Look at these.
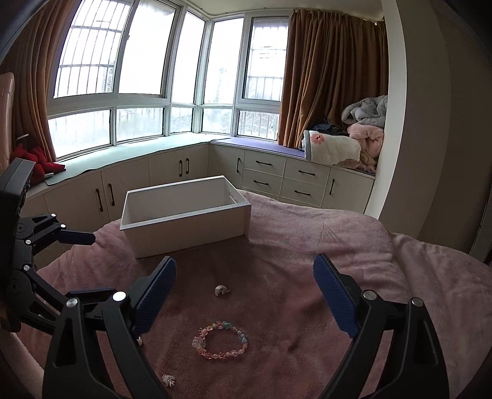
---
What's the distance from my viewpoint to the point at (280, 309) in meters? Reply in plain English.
Depth: 0.298 m.
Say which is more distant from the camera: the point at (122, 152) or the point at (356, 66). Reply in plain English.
That would be the point at (356, 66).
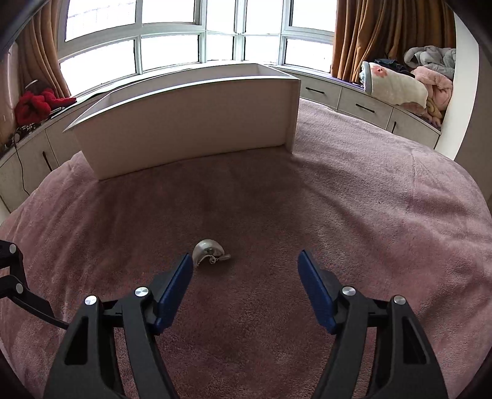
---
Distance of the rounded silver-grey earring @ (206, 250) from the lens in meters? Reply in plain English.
I'd estimate 0.133 m.
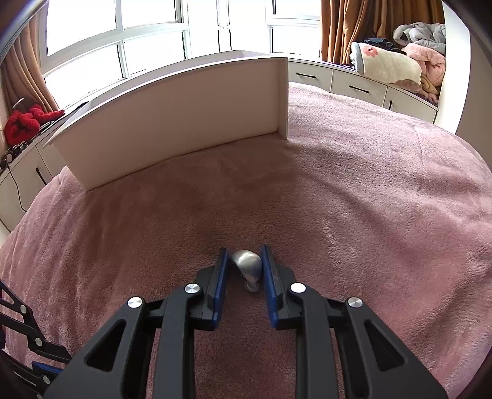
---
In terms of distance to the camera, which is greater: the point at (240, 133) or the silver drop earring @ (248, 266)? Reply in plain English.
The point at (240, 133) sits farther back.
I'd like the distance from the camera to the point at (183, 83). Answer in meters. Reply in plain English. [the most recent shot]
The point at (183, 83) sits about 0.142 m away.
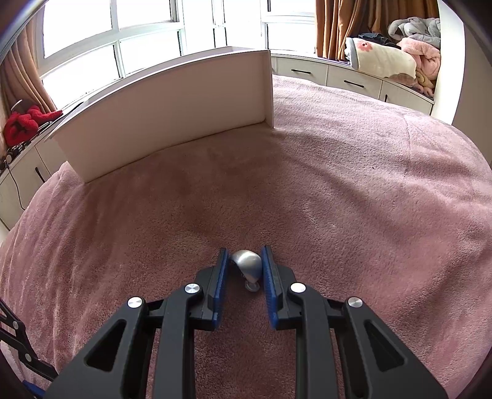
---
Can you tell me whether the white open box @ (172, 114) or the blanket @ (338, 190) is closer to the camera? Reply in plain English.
The blanket is in front.
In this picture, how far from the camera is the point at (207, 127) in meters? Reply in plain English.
About 0.215 m from the camera.
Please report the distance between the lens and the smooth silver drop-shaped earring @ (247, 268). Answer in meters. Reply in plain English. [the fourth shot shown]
I'd say 0.105 m.
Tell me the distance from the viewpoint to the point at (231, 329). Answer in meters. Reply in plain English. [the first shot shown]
Depth: 0.256 m.
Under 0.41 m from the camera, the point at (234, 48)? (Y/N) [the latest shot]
Y
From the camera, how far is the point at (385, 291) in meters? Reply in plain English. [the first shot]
I'd say 0.262 m.
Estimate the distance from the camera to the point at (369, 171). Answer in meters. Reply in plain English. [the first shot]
Close to 1.240 m.
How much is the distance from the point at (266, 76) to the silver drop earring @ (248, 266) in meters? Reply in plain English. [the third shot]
Roughly 0.174 m.
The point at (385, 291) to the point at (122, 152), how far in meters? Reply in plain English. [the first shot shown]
Just about 1.461 m.
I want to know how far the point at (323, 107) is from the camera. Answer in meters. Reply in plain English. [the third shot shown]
Maybe 0.256 m.
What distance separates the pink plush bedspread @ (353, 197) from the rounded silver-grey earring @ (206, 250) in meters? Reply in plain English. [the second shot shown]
About 0.156 m, straight-line.
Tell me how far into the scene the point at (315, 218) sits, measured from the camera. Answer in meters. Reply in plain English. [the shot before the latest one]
The point at (315, 218) sits about 0.137 m away.
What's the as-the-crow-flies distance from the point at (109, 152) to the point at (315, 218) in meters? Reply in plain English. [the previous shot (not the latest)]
0.223 m
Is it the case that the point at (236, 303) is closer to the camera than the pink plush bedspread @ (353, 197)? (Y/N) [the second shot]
Y
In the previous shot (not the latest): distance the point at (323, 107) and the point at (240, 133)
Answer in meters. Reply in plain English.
Roughly 0.154 m.
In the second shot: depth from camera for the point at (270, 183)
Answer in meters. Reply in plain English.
0.197 m.
